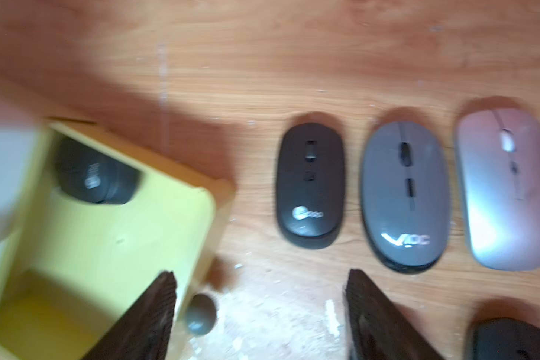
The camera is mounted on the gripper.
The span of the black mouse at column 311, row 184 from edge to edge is 2.2 inches.
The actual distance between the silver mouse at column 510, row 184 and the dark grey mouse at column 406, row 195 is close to 2.7 inches.
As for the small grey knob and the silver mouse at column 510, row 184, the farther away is the small grey knob.
